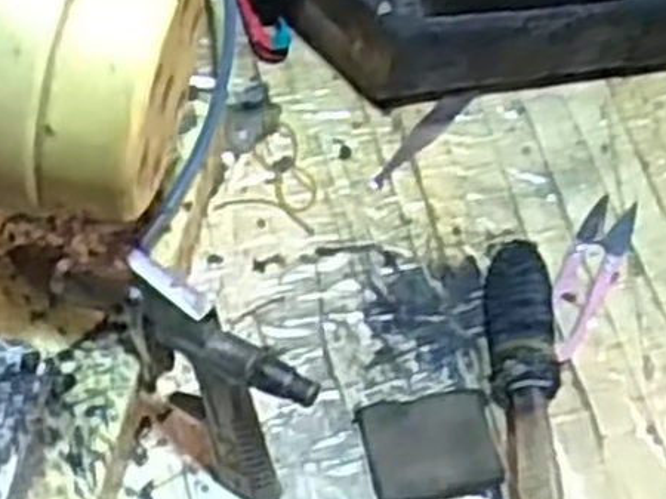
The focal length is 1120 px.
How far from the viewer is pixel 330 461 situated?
47.5 cm

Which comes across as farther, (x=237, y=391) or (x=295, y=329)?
(x=295, y=329)

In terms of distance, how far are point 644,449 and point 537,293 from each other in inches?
3.18

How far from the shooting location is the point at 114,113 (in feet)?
1.059

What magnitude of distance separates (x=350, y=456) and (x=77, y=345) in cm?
12.7

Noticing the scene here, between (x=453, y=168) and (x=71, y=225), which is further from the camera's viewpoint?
(x=453, y=168)

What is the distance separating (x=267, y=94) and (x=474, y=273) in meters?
0.134

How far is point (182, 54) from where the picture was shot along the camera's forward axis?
0.372 metres

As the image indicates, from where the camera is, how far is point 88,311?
43.0 cm

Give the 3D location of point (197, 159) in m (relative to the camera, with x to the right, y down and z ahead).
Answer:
(-0.057, -0.038, 0.469)

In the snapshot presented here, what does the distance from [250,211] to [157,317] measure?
139mm

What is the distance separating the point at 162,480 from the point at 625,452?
20.0 cm

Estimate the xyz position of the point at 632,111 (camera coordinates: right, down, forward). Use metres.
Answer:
(0.155, -0.072, 0.589)

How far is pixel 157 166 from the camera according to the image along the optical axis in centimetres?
37.7

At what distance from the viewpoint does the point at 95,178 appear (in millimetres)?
334

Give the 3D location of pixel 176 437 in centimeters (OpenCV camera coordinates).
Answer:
(-6.6, 7.9, 47.0)

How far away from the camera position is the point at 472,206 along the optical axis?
1.788ft

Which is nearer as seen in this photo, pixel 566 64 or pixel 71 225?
pixel 71 225

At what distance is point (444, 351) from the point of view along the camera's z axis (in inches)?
19.98

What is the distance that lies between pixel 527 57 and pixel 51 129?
11.95 inches

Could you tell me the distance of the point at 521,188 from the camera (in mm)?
556

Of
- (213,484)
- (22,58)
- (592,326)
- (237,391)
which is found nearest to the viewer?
(22,58)

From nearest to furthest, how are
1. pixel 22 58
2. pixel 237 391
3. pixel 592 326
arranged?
1. pixel 22 58
2. pixel 237 391
3. pixel 592 326
